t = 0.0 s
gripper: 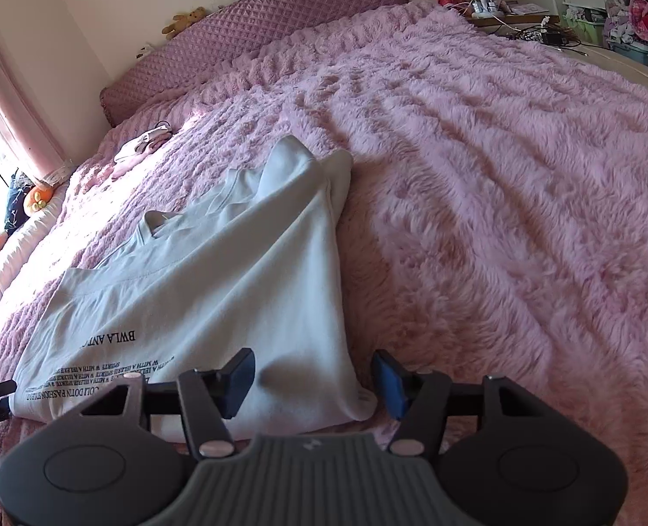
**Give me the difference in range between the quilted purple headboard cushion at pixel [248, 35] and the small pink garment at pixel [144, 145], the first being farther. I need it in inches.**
around 11.0 inches

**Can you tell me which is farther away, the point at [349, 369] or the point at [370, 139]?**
the point at [370, 139]

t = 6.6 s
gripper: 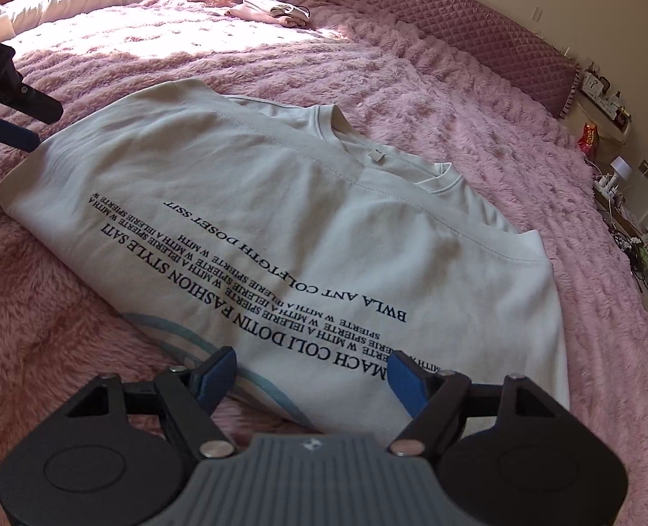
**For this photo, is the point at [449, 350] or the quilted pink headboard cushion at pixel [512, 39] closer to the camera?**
the point at [449, 350]

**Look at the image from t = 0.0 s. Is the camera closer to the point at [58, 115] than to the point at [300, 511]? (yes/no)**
no

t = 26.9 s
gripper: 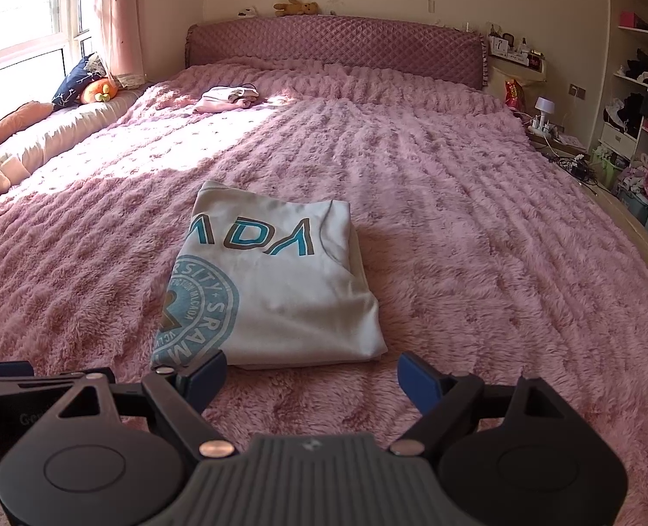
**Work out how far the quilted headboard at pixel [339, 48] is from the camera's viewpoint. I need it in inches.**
around 68.4 inches

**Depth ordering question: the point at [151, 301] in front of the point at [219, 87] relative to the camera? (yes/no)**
yes

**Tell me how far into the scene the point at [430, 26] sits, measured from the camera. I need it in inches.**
around 63.9 inches

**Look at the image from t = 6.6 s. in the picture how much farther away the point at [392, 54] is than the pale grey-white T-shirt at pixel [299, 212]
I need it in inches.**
around 32.6 inches

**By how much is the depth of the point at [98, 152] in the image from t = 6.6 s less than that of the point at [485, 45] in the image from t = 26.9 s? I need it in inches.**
53.1 inches

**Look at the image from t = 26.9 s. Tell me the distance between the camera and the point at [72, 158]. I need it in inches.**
around 33.1 inches

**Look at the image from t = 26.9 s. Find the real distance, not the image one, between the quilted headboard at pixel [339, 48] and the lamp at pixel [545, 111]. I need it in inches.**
around 50.3 inches

